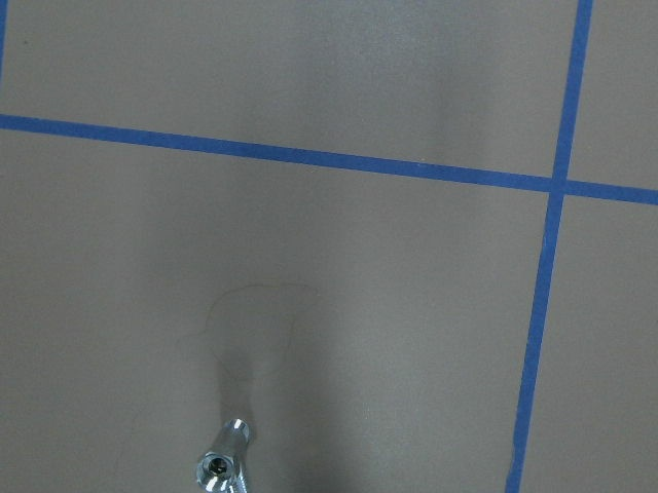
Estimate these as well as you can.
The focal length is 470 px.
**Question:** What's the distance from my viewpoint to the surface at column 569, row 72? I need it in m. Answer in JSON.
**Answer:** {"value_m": 0.324}

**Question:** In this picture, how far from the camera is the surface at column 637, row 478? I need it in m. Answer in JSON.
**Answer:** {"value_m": 0.338}

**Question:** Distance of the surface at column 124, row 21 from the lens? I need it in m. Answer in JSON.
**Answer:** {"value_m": 0.331}

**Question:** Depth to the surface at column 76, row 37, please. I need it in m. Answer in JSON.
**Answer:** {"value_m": 0.333}

